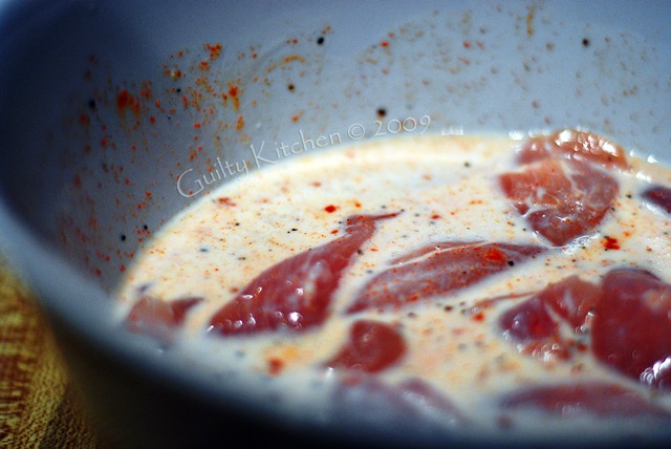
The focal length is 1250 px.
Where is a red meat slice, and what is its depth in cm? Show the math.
Location: (439, 273)
Edge pixels: (347, 308), (542, 248)
Size in the image = sqrt((542 - 347)**2 + (308 - 248)**2) = 204 px
True size ~ 6.5 cm
Depth = focal length * true size / size in the image = 1250 * 6.5 / 204 = 39.8 cm
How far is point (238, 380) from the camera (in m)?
0.255
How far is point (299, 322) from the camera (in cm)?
37.5
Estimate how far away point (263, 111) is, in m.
0.460
